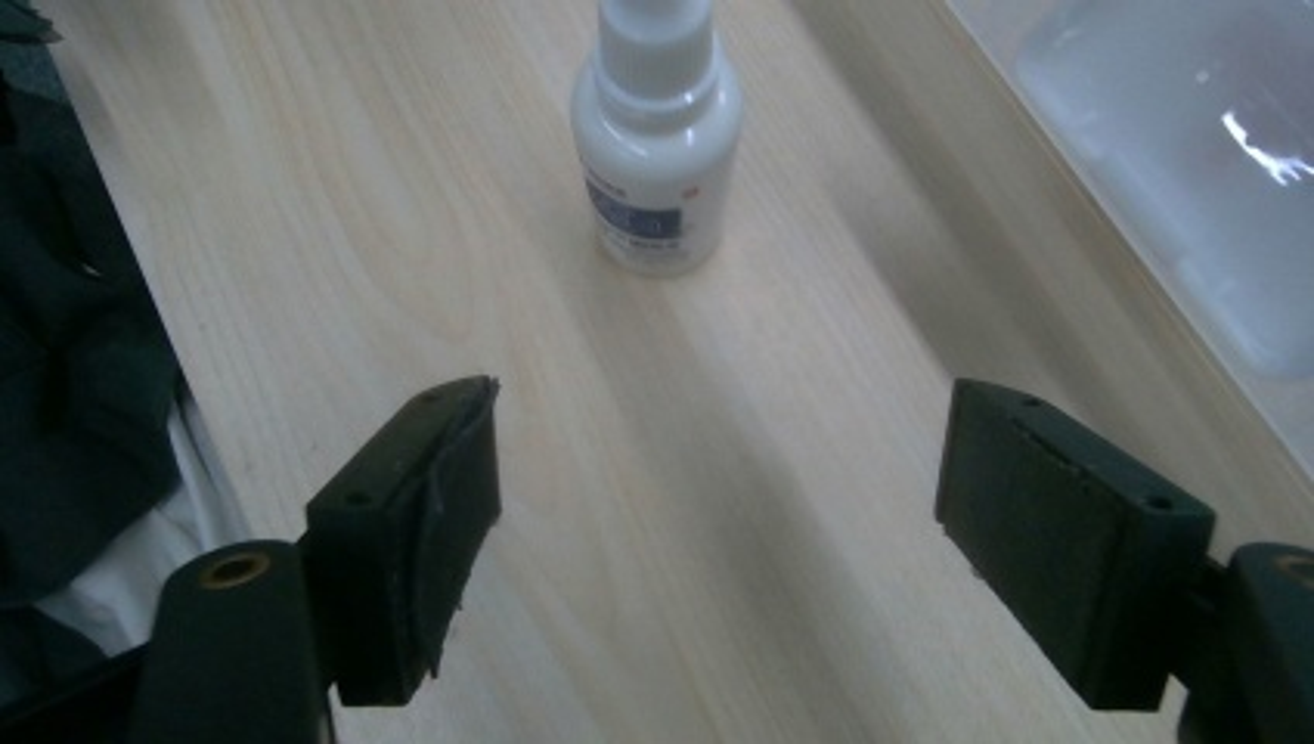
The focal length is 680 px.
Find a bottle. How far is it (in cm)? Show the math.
Location: (655, 153)
Edges: (574, 137), (736, 137)
Size in the image = 736 − 574 = 162 px
Real size ≈ 3.0 cm
Distance = focal length × real size / size in the image = 680 × 3.0 / 162 = 12.6 cm
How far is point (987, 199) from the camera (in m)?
0.17
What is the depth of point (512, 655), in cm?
14.8
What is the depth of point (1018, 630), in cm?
14.7
